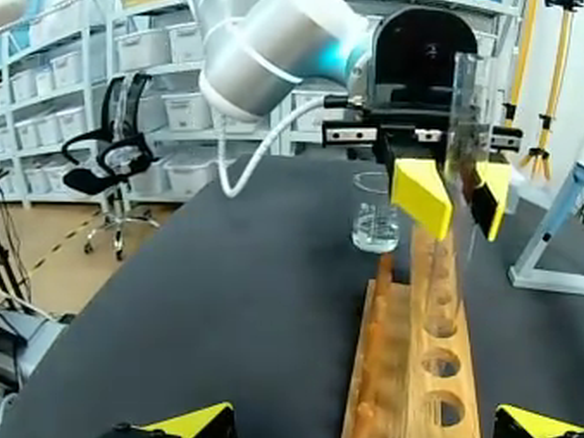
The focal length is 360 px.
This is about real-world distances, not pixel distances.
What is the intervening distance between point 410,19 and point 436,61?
0.109 feet

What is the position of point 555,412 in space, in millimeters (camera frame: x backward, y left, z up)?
(-200, -205, -149)

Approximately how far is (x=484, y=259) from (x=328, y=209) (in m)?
0.24

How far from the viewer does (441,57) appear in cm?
21.0

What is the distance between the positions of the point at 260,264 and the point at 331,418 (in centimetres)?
21.4

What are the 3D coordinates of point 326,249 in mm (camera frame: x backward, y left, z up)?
(-441, -42, -37)

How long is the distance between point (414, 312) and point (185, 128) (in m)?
2.11

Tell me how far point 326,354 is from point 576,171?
0.29 m

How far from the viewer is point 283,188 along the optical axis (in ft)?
2.04

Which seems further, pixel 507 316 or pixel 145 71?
pixel 145 71

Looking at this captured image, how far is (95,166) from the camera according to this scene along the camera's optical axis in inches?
73.08

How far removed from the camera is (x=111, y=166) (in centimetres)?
172.8

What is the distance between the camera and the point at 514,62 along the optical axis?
141.7 centimetres

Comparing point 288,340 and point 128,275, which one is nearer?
point 288,340

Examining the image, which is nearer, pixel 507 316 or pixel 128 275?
pixel 507 316

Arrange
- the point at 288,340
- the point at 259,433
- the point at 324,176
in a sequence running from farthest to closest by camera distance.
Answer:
the point at 324,176, the point at 288,340, the point at 259,433

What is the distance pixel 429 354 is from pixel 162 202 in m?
2.57

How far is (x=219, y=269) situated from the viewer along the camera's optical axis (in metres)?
0.41

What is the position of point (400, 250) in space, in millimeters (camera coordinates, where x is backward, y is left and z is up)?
(-431, -133, -38)

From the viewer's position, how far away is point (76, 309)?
5.010ft

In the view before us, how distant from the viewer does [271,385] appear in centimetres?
26.0

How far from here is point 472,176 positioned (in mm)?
149

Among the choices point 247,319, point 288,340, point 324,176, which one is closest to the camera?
point 288,340
